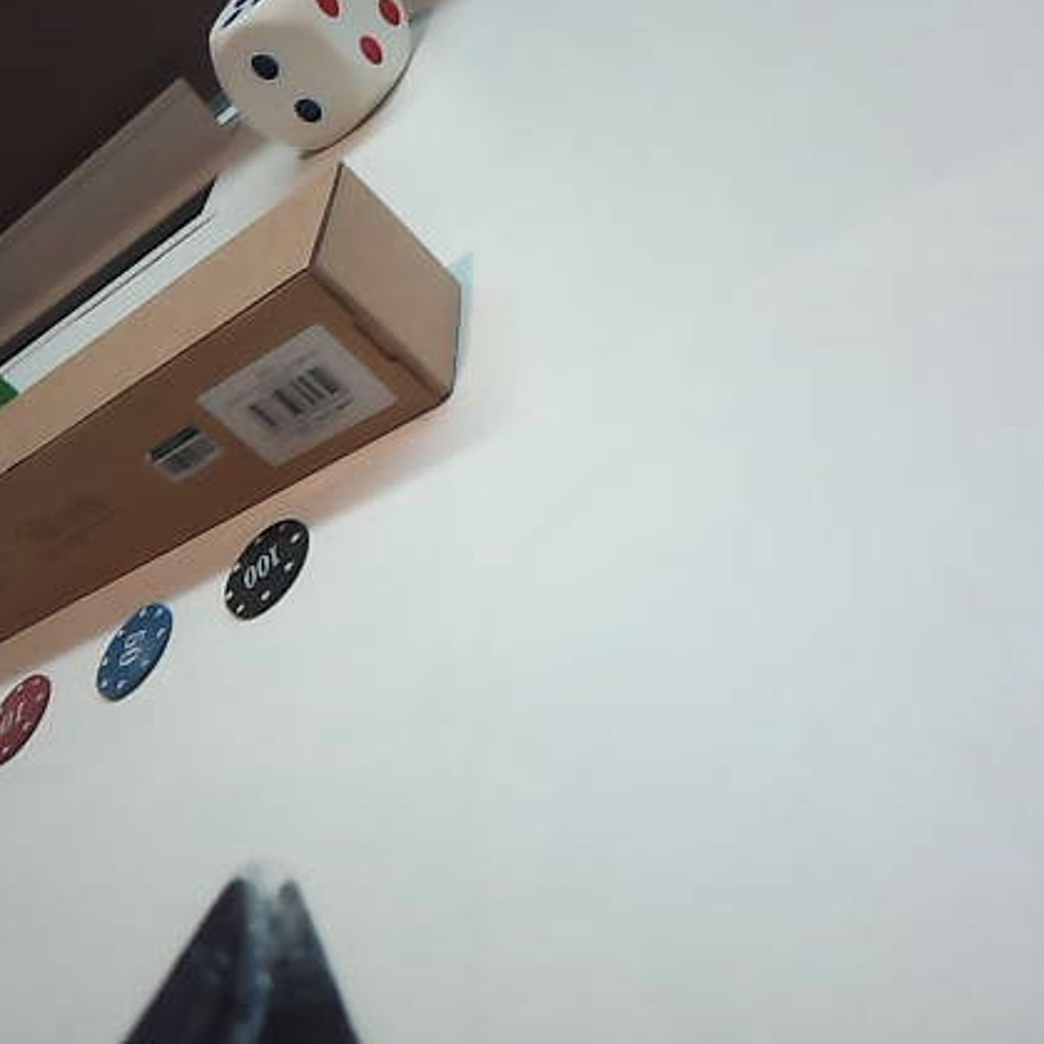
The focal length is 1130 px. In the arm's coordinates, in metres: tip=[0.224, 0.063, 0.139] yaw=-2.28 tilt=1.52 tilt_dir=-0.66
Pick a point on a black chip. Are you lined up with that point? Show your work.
Black chip: pixel (267, 569)
Going straight down, the gripper lands: below the image
Offset right in the image ~ -0.136 m
Offset up in the image ~ 0.231 m
Image right, in the arm's axes = (cos(yaw), sin(yaw)) = (cos(-2.28), sin(-2.28)) = (-0.651, -0.759)
Image up, in the arm's axes = (-sin(yaw), cos(yaw)) = (0.759, -0.651)
Move = offset right * image right + offset up * image up = -0.136 * (-0.651, -0.759) + 0.231 * (0.759, -0.651) = (0.264, -0.047) m
Target = tip + move = (0.224, 0.063) + (0.264, -0.047) = (0.488, 0.016) m
Length of the move = sqrt(0.264**2 + (-0.047)**2) = 0.268 m
Lined up (within 0.02 m)? 0.268 >= 0.02, so no
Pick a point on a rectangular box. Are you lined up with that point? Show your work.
Rectangular box: pixel (158, 422)
Going straight down, the gripper lands: below the image
Offset right in the image ~ -0.148 m
Offset up in the image ~ 0.274 m
Image right, in the arm's axes = (cos(yaw), sin(yaw)) = (cos(-2.28), sin(-2.28)) = (-0.651, -0.759)
Image up, in the arm's axes = (-sin(yaw), cos(yaw)) = (0.759, -0.651)
Move = offset right * image right + offset up * image up = -0.148 * (-0.651, -0.759) + 0.274 * (0.759, -0.651) = (0.304, -0.066) m
Target = tip + move = (0.224, 0.063) + (0.304, -0.066) = (0.528, -0.003) m
Length of the move = sqrt(0.304**2 + (-0.066)**2) = 0.311 m
Lined up (within 0.02 m)? 0.311 >= 0.02, so no
